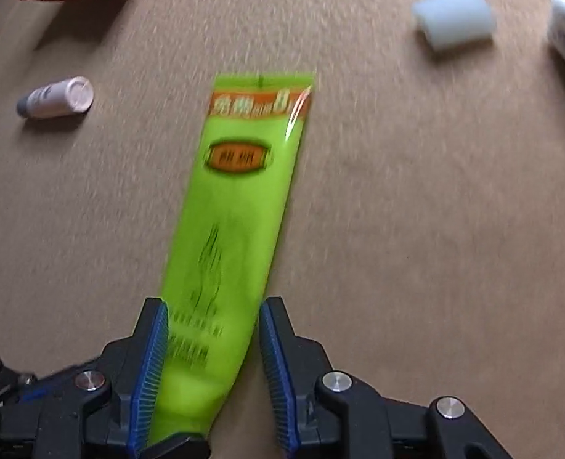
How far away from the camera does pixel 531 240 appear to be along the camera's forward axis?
0.351ft

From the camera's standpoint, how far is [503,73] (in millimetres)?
116

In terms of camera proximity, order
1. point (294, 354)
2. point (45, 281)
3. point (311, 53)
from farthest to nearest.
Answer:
point (45, 281), point (311, 53), point (294, 354)

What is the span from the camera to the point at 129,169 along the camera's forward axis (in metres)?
0.17

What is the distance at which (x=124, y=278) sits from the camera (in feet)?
0.54

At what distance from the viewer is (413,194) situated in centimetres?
12.4

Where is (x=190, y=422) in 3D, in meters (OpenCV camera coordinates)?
(-0.030, 0.069, 0.119)

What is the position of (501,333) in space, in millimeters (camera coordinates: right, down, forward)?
(73, 34, 106)

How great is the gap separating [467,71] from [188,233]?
0.404 feet

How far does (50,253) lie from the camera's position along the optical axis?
7.33 inches

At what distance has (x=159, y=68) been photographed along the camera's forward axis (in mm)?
176

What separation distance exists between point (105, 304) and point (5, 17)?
0.38 meters

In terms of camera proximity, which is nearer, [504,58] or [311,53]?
[504,58]

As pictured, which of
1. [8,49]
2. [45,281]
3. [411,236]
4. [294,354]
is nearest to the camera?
[294,354]

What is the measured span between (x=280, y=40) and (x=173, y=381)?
14.4cm

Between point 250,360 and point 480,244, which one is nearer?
point 480,244

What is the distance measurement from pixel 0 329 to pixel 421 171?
0.26 metres

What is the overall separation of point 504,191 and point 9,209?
0.917 ft

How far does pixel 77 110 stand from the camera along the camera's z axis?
18.5 centimetres

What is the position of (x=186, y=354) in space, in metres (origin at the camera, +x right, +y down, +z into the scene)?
(-0.032, 0.044, 0.126)

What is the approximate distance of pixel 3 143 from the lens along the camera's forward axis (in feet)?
0.76

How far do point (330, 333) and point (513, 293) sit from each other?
0.06 m

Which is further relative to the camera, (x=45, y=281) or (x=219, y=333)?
(x=45, y=281)
